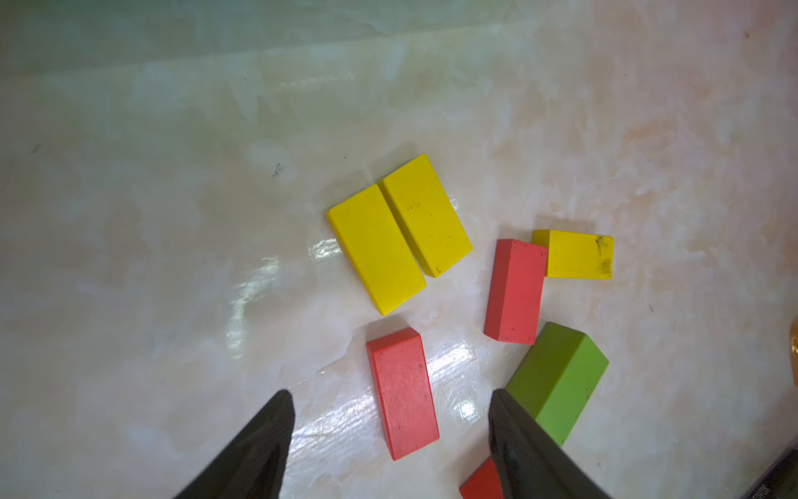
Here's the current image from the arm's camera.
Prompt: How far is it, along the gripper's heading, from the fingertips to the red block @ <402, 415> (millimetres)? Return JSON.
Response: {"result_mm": 35}

